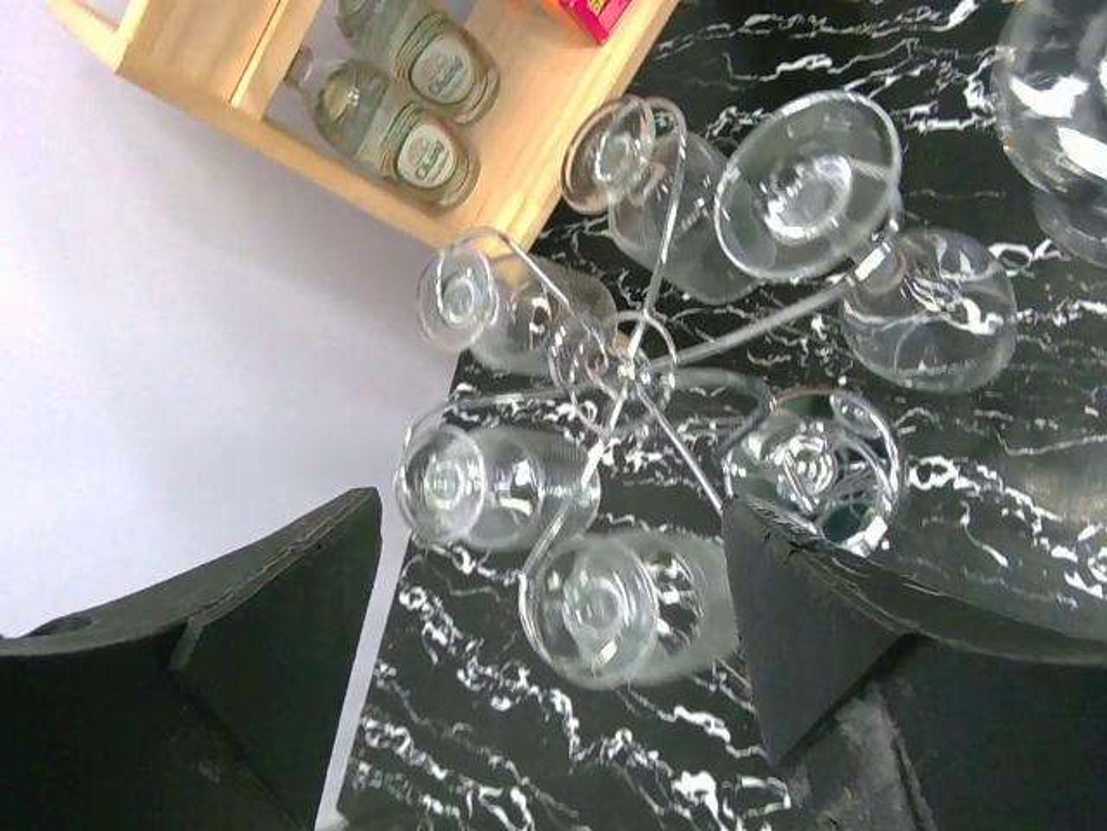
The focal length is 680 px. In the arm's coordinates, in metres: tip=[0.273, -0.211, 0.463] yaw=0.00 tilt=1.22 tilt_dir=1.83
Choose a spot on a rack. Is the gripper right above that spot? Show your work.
Rack: at (213, 59)
Where the gripper would land: (889, 582)
Gap right in the picture ≈ -0.208 m
Gap up in the picture ≈ 0.236 m
Picture right, in the arm's axes = (cos(yaw), sin(yaw)) = (cos(0.00), sin(0.00)) = (1.000, 0.000)
Picture up, in the arm's axes = (-sin(yaw), cos(yaw)) = (0.000, 1.000)
Move = gap right × picture right + gap up × picture up = -0.208 × (1.000, 0.000) + 0.236 × (0.000, 1.000) = (-0.208, 0.236) m
Goal = tip + move = (0.273, -0.211) + (-0.208, 0.236) = (0.065, 0.025) m
Distance to move = √((-0.208)² + 0.236²) = 0.315 m
Lined up (within 0.02 m)? 0.315 ≥ 0.02, so no
